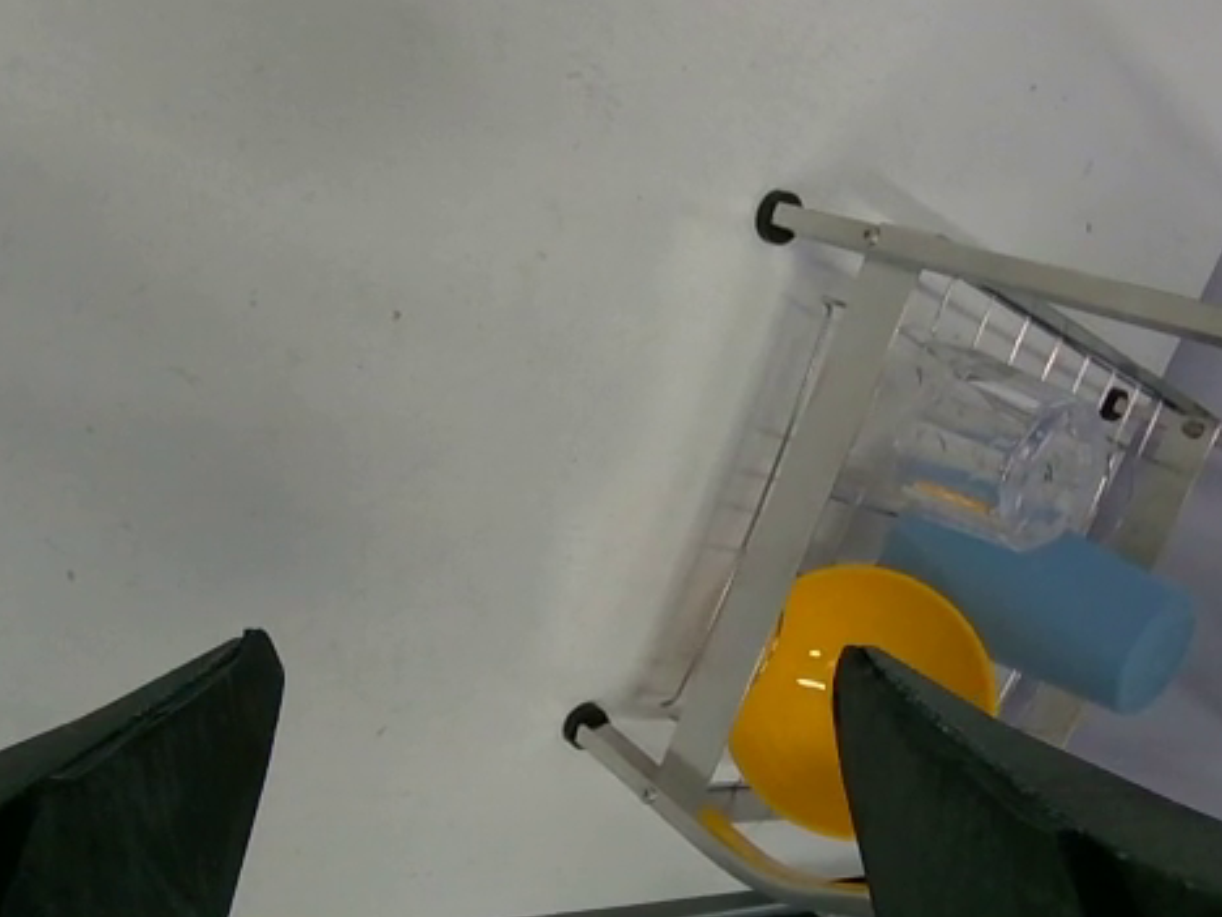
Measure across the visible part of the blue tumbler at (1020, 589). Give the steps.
Actual size ~ 14.1 cm
Edges: (894, 526), (1176, 667)
Size in pixels = sqrt((1176 - 894)**2 + (667 - 526)**2) = 315 px
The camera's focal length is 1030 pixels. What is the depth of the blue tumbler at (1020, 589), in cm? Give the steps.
Depth = focal length * actual size / size in pixels = 1030 * 14.1 / 315 = 46.1 cm
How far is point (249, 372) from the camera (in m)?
0.346
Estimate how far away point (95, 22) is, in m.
0.283
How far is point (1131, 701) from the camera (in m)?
0.457
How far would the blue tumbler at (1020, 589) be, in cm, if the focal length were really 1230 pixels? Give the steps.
Depth = focal length * actual size / size in pixels = 1230 * 14.1 / 315 = 55.1 cm
